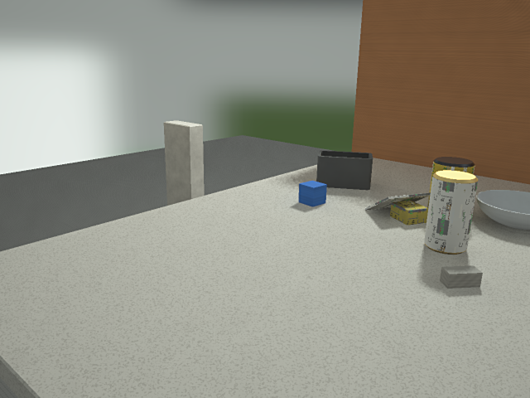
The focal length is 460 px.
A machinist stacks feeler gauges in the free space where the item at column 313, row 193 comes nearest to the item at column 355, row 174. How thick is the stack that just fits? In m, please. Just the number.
0.099

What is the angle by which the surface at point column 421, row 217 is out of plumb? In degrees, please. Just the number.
0

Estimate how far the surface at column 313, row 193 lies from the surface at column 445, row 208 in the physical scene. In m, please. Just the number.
0.292

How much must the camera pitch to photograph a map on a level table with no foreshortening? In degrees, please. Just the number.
73

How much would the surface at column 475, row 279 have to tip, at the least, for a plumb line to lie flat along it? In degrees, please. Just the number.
0

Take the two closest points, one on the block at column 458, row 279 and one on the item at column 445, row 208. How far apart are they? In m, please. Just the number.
0.081

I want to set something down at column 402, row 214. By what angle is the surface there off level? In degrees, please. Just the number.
90

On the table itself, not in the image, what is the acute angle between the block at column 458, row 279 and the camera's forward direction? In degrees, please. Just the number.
82

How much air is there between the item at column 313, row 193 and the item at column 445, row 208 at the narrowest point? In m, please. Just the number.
0.247

